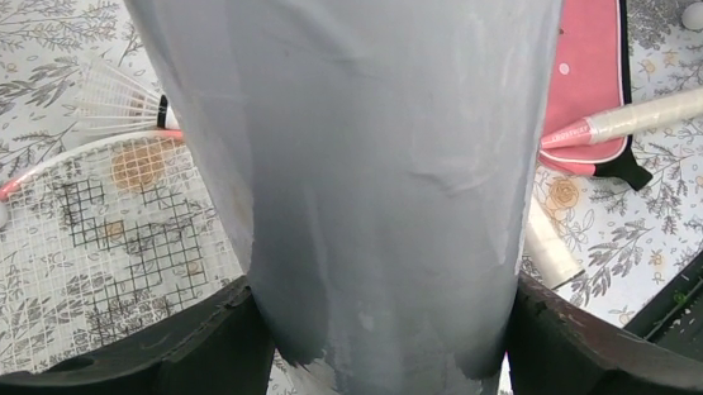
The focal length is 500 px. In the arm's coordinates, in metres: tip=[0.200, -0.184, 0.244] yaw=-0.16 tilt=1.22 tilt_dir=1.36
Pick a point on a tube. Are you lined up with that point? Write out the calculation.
Tube: pixel (352, 55)
Spot straight below the gripper: (389, 276)
Error right in the image ≈ -0.018 m
Error up in the image ≈ 0.003 m
Image right, in the arm's axes = (cos(yaw), sin(yaw)) = (cos(-0.16), sin(-0.16)) = (0.987, -0.159)
Image up, in the arm's axes = (-sin(yaw), cos(yaw)) = (0.159, 0.987)
Move = error right × image right + error up × image up = -0.018 × (0.987, -0.159) + 0.003 × (0.159, 0.987) = (-0.017, 0.006) m
Goal = tip + move = (0.200, -0.184) + (-0.017, 0.006) = (0.183, -0.178) m
Distance to move = √((-0.017)² + 0.006²) = 0.018 m
Lined up (within 0.02 m)? 0.018 < 0.02, so yes
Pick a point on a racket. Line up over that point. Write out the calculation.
Racket: pixel (110, 244)
Spot straight below the gripper: (389, 276)
Error right in the image ≈ -0.179 m
Error up in the image ≈ 0.066 m
Image right, in the arm's axes = (cos(yaw), sin(yaw)) = (cos(-0.16), sin(-0.16)) = (0.987, -0.159)
Image up, in the arm's axes = (-sin(yaw), cos(yaw)) = (0.159, 0.987)
Move = error right × image right + error up × image up = -0.179 × (0.987, -0.159) + 0.066 × (0.159, 0.987) = (-0.166, 0.094) m
Goal = tip + move = (0.200, -0.184) + (-0.166, 0.094) = (0.034, -0.090) m
Distance to move = √((-0.166)² + 0.094²) = 0.191 m
Lined up before the move (within 0.02 m)? 0.191 ≥ 0.02, so no
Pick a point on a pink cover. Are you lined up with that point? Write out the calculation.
Pink cover: pixel (587, 75)
Spot straight below the gripper: (389, 276)
Error right in the image ≈ 0.209 m
Error up in the image ≈ 0.245 m
Image right, in the arm's axes = (cos(yaw), sin(yaw)) = (cos(-0.16), sin(-0.16)) = (0.987, -0.159)
Image up, in the arm's axes = (-sin(yaw), cos(yaw)) = (0.159, 0.987)
Move = error right × image right + error up × image up = 0.209 × (0.987, -0.159) + 0.245 × (0.159, 0.987) = (0.245, 0.209) m
Goal = tip + move = (0.200, -0.184) + (0.245, 0.209) = (0.445, 0.025) m
Distance to move = √(0.245² + 0.209²) = 0.322 m
Lined up (within 0.02 m)? 0.322 ≥ 0.02, so no
